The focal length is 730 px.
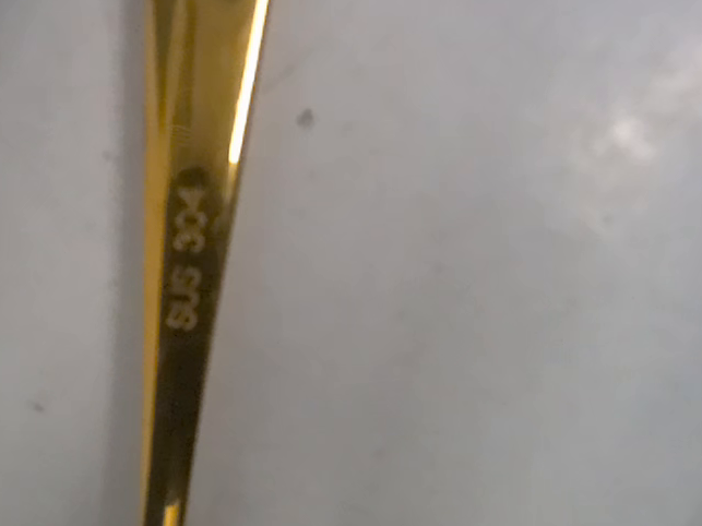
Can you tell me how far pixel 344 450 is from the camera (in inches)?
3.14

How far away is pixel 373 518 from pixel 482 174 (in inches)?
1.51

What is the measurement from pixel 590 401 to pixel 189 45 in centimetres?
4.9

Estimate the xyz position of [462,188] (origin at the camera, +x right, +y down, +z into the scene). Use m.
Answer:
(0.009, -0.006, 0.068)

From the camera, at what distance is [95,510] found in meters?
0.082

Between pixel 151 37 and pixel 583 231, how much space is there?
4.0 cm

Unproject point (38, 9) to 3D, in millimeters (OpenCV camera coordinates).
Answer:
(-26, -20, 59)

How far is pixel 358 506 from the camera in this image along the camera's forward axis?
0.083m

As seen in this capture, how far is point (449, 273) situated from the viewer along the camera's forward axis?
0.072 metres

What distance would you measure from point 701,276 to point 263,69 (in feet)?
0.135

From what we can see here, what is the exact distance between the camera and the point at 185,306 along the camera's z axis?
2.71 inches

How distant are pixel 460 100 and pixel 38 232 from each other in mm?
39

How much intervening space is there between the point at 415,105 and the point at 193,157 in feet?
0.061

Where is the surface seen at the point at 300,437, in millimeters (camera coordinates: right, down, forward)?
(-6, 17, 79)

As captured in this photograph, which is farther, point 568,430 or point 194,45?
point 568,430

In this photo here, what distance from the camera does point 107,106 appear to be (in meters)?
0.062

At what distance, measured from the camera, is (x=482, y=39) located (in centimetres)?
6.3

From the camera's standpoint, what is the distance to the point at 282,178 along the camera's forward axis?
0.067 m

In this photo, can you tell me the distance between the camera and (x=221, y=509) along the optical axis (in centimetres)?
8.3

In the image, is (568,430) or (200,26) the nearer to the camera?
(200,26)
